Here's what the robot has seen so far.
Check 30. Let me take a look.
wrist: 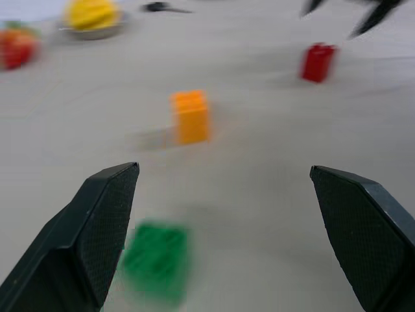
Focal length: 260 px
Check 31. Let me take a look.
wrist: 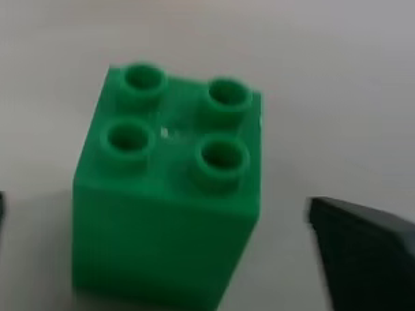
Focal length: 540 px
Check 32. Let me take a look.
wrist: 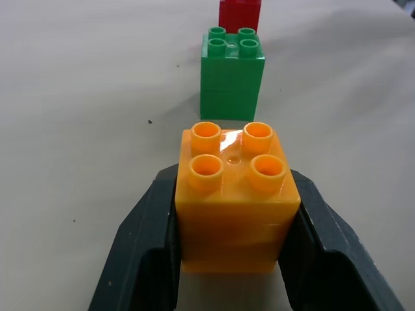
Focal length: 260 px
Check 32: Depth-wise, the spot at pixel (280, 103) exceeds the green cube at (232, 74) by 0.034 meters.
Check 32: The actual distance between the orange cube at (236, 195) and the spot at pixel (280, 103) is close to 0.121 meters.
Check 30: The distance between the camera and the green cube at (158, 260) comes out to 0.133 meters.
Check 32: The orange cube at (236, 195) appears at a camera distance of 0.066 meters.
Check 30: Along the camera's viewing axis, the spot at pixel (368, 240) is 0.068 meters out.
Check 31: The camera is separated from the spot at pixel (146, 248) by 0.102 meters.
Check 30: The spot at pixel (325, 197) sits 0.091 meters from the camera.
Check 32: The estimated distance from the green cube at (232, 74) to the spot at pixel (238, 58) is 0.009 meters.
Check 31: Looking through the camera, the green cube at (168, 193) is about 0.093 meters away.
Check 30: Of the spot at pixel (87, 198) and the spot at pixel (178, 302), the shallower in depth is the spot at pixel (87, 198).
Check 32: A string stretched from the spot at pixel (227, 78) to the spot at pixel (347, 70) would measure 0.122 meters.
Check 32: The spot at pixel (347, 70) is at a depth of 0.201 meters.
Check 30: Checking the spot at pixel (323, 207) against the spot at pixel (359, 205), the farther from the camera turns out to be the spot at pixel (323, 207).
